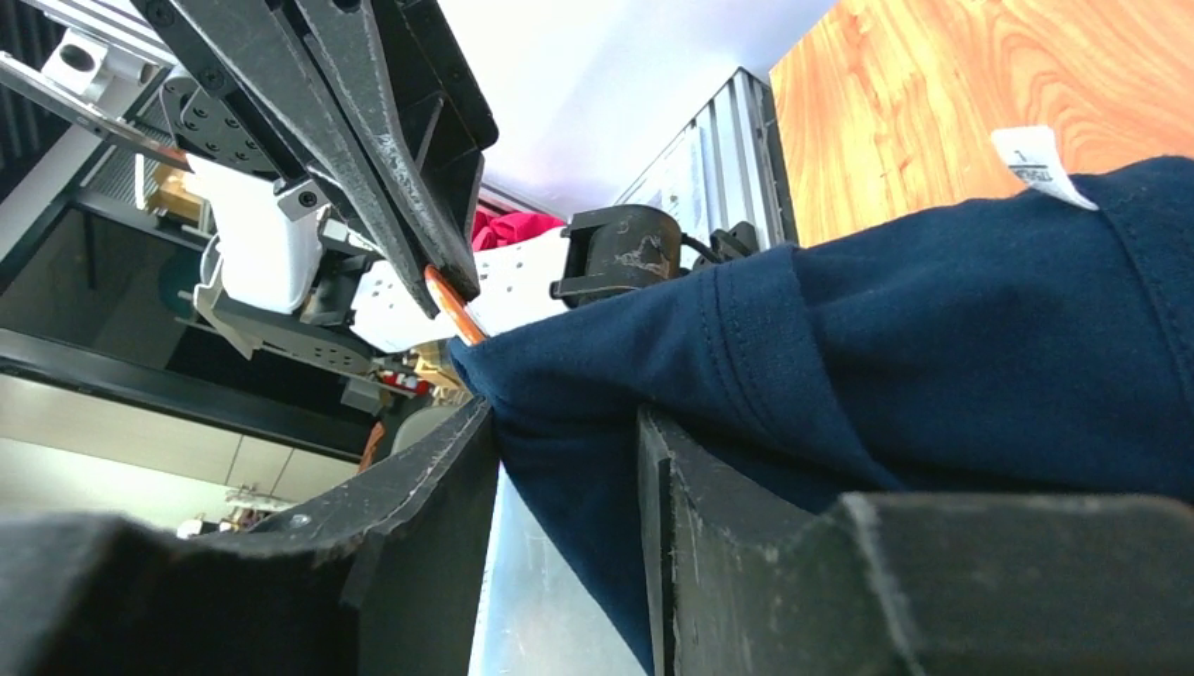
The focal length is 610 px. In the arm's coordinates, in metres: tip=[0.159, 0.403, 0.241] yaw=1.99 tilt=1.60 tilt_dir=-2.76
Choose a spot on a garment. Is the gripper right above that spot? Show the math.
Garment: pixel (946, 352)
Where the gripper would land: (1040, 588)
Offset right in the image: about 0.067 m, ignoring height (the point only appears left of the landing spot because of the viewpoint)
Offset up in the image: about -0.004 m
Image right, in the arm's axes = (cos(yaw), sin(yaw)) = (cos(1.99), sin(1.99)) = (-0.407, 0.913)
Image up, in the arm's axes = (-sin(yaw), cos(yaw)) = (-0.913, -0.407)
Move = offset right * image right + offset up * image up = 0.067 * (-0.407, 0.913) + (-0.004) * (-0.913, -0.407) = (-0.024, 0.063) m
New position = tip + move = (0.159, 0.403) + (-0.024, 0.063) = (0.135, 0.466) m
Distance to move = sqrt((-0.024)^2 + 0.063^2) = 0.067 m
Lined up (within 0.02 m)? 0.067 >= 0.02, so no
